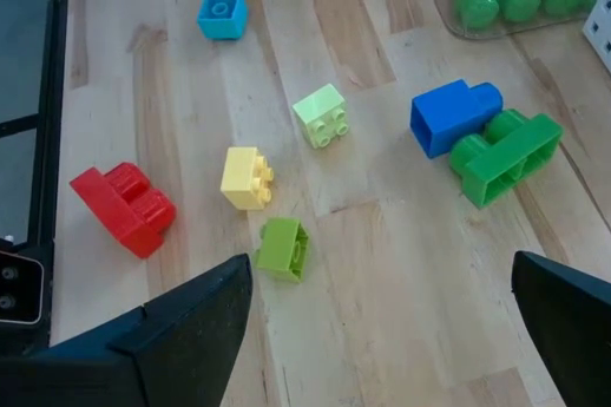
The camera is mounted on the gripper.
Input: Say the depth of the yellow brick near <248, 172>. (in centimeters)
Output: About 24.4 cm.
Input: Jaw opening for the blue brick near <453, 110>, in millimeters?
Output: It measures about 35 mm.
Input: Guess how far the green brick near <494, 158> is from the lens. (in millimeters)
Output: Close to 231 mm.
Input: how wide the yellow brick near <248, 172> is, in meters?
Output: Roughly 0.036 m.
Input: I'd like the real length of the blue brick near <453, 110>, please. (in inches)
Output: Around 2.4 in long.
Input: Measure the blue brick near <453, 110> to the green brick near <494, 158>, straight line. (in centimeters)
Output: Around 4.3 cm, point to point.
